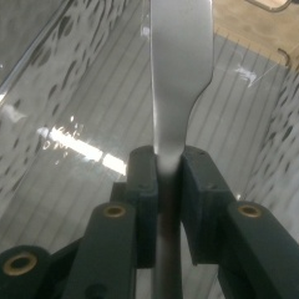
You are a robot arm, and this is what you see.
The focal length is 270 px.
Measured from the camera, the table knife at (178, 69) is 78 millimetres away.
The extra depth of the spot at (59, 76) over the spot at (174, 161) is 82 millimetres.
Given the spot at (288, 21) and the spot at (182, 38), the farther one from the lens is the spot at (288, 21).
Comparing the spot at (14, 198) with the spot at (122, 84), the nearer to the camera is the spot at (14, 198).
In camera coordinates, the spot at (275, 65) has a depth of 237 millimetres.
